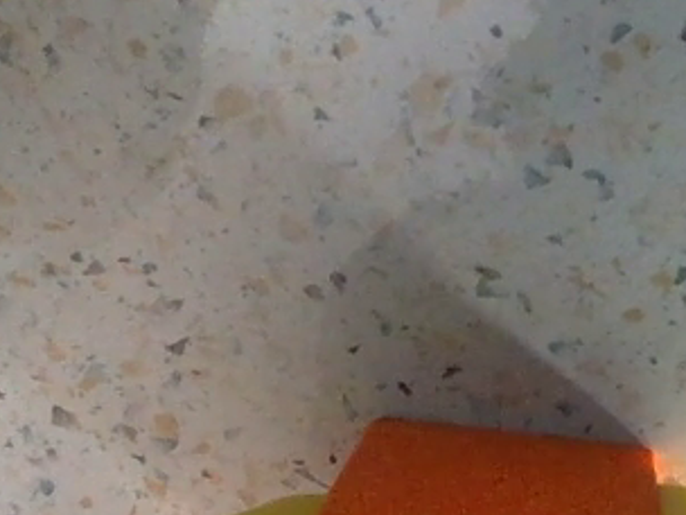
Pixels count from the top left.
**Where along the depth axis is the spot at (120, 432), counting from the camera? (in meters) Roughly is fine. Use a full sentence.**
The estimated depth of the spot at (120, 432) from the camera is 0.11 meters.

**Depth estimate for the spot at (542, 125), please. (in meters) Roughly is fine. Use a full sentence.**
The spot at (542, 125) lies at roughly 0.09 meters from the camera.

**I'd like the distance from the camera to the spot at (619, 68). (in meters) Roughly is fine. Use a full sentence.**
Seen from the camera, the spot at (619, 68) lies at a depth of 0.08 meters.

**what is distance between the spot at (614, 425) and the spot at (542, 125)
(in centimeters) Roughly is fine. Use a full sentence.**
A string stretched from the spot at (614, 425) to the spot at (542, 125) would measure 3 centimeters.

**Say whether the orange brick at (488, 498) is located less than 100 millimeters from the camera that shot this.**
Yes.

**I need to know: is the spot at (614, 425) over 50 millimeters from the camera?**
Yes.

